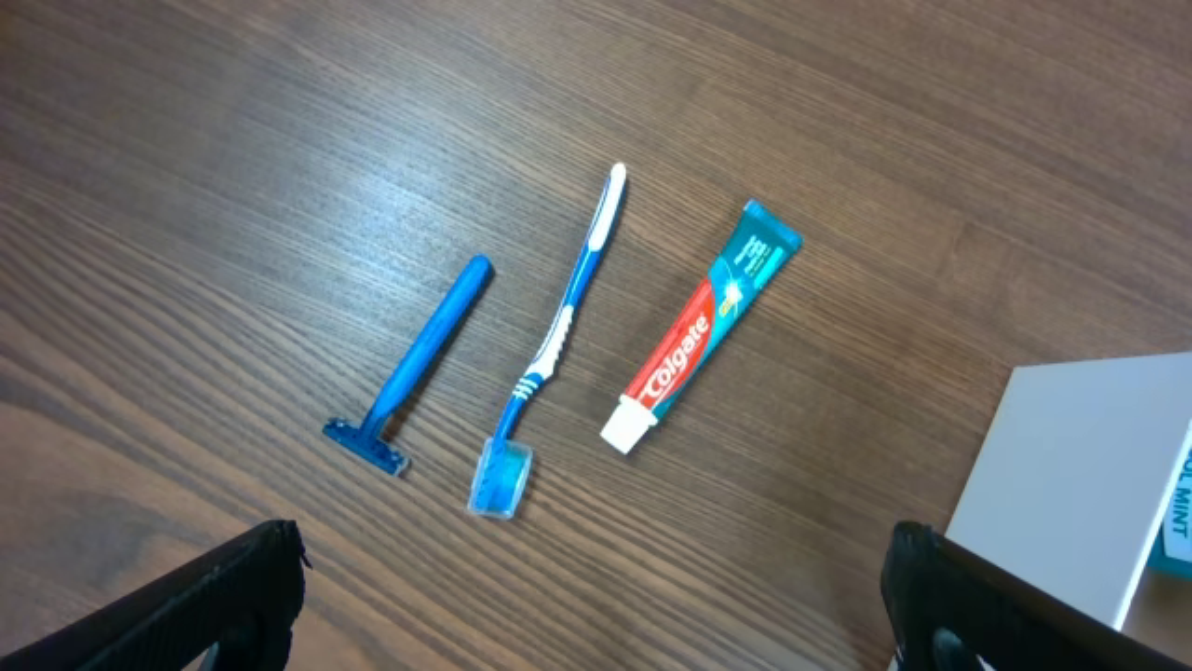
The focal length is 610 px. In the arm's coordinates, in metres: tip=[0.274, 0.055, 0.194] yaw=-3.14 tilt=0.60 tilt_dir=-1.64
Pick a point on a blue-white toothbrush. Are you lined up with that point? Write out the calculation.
Blue-white toothbrush: pixel (507, 457)
Spot straight below the gripper: (574, 464)
Error right in the picture ≈ -0.032 m
Error up in the picture ≈ 0.004 m
Picture right, in the arm's axes = (cos(yaw), sin(yaw)) = (cos(-3.14), sin(-3.14)) = (-1.000, -0.002)
Picture up, in the arm's axes = (-sin(yaw), cos(yaw)) = (0.002, -1.000)
Move = error right × picture right + error up × picture up = -0.032 × (-1.000, -0.002) + 0.004 × (0.002, -1.000) = (0.032, -0.004) m
Goal = tip + move = (0.274, 0.055) + (0.032, -0.004) = (0.306, 0.051) m
Distance to move = √(0.032² + (-0.004)²) = 0.032 m
Lined up (within 0.02 m)? 0.032 ≥ 0.02, so no
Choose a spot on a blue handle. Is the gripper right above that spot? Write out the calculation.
Blue handle: pixel (470, 282)
Spot straight below the gripper: (574, 464)
Error right in the picture ≈ -0.053 m
Error up in the picture ≈ 0.088 m
Picture right, in the arm's axes = (cos(yaw), sin(yaw)) = (cos(-3.14), sin(-3.14)) = (-1.000, -0.002)
Picture up, in the arm's axes = (-sin(yaw), cos(yaw)) = (0.002, -1.000)
Move = error right × picture right + error up × picture up = -0.053 × (-1.000, -0.002) + 0.088 × (0.002, -1.000) = (0.053, -0.088) m
Goal = tip + move = (0.274, 0.055) + (0.053, -0.088) = (0.327, -0.033) m
Distance to move = √(0.053² + (-0.088)²) = 0.103 m
Lined up (within 0.02 m)? 0.103 ≥ 0.02, so no
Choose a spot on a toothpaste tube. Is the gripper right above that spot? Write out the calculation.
Toothpaste tube: pixel (764, 243)
Spot straight below the gripper: (574, 464)
Error right in the picture ≈ 0.095 m
Error up in the picture ≈ 0.113 m
Picture right, in the arm's axes = (cos(yaw), sin(yaw)) = (cos(-3.14), sin(-3.14)) = (-1.000, -0.002)
Picture up, in the arm's axes = (-sin(yaw), cos(yaw)) = (0.002, -1.000)
Move = error right × picture right + error up × picture up = 0.095 × (-1.000, -0.002) + 0.113 × (0.002, -1.000) = (-0.095, -0.113) m
Goal = tip + move = (0.274, 0.055) + (-0.095, -0.113) = (0.179, -0.058) m
Distance to move = √((-0.095)² + (-0.113)²) = 0.148 m
Lined up (within 0.02 m)? 0.148 ≥ 0.02, so no
